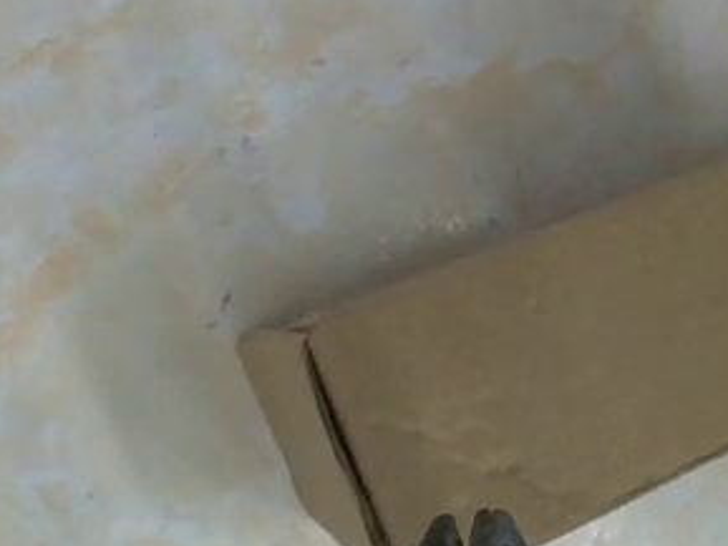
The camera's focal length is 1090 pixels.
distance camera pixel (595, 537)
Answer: ~29.7 cm
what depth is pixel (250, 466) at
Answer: ~27.8 cm
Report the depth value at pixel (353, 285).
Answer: ~28.6 cm
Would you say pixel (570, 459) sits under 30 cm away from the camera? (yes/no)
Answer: yes
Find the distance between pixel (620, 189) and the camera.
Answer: ~30.3 cm
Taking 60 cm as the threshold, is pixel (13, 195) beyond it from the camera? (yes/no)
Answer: no
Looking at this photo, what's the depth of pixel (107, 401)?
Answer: ~27.1 cm
